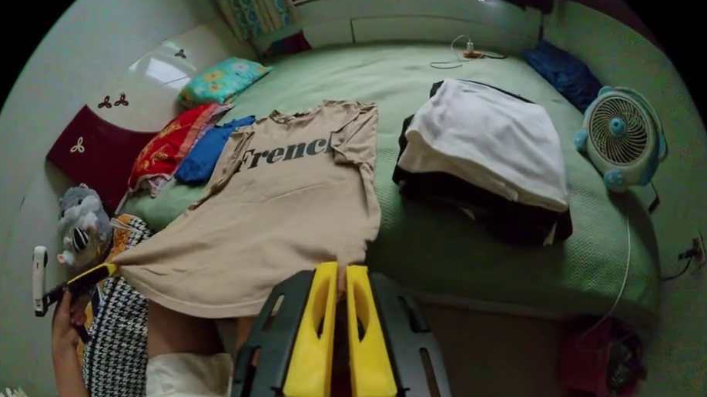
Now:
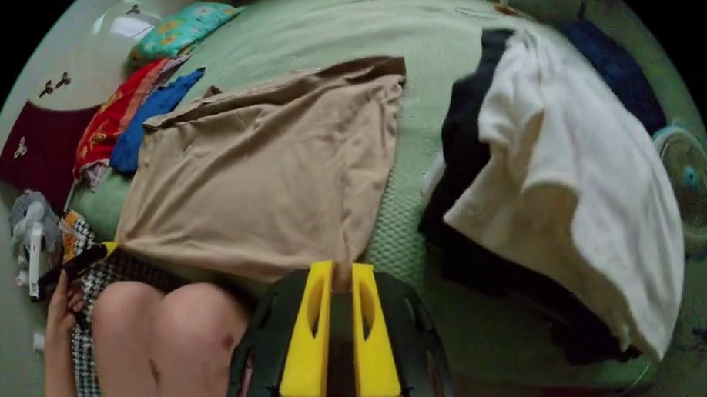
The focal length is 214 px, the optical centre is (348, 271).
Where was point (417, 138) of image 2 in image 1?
[395, 147]
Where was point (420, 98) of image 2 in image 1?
[397, 128]
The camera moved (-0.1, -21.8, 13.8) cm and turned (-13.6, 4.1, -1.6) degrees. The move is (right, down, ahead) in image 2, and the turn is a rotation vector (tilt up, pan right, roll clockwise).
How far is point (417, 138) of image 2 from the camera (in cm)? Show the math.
Same point in image 1: (395, 147)
Lens distortion: too large to triangulate
Depth ≈ 24.8 cm
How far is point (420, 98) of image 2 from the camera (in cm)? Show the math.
Same point in image 1: (397, 128)
Lens distortion: too large to triangulate
Depth ≈ 25.8 cm
